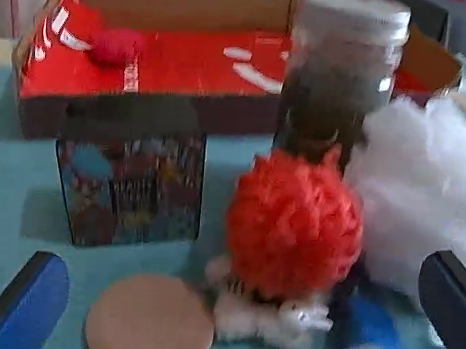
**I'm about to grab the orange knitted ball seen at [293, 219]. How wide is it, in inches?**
2.1 in

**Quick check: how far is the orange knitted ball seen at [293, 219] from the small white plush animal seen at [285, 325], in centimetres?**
4.9 cm

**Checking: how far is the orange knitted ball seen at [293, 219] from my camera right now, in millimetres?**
148 mm

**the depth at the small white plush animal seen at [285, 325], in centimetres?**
16.0 cm

